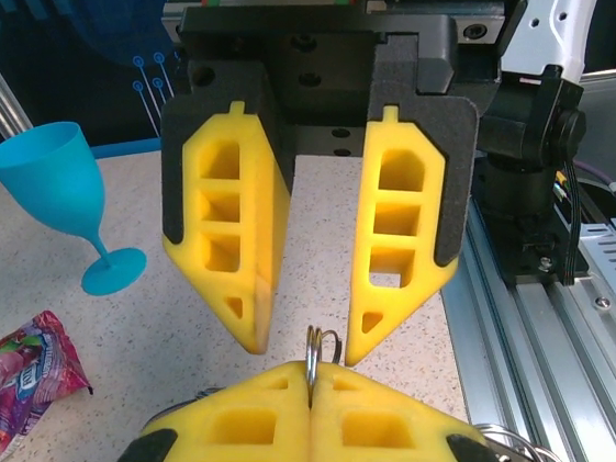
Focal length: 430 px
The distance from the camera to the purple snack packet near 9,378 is 13.3 inches.
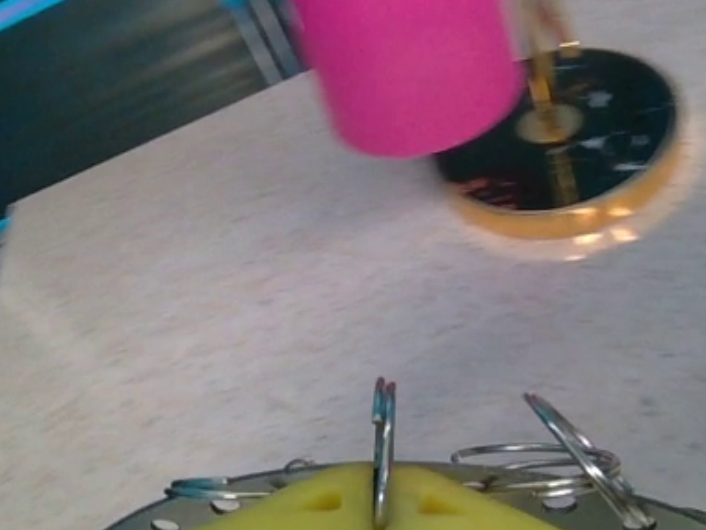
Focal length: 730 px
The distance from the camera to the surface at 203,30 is 23.4 inches.
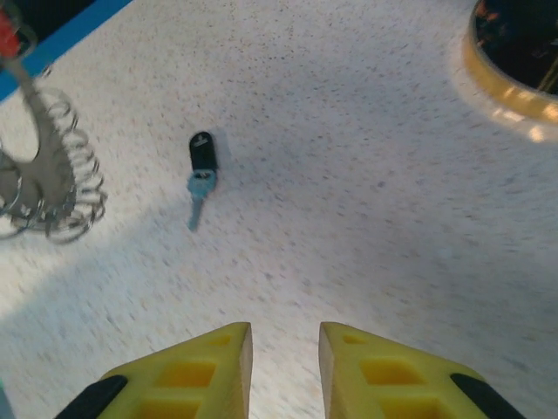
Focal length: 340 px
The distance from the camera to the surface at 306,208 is 10.0 inches.
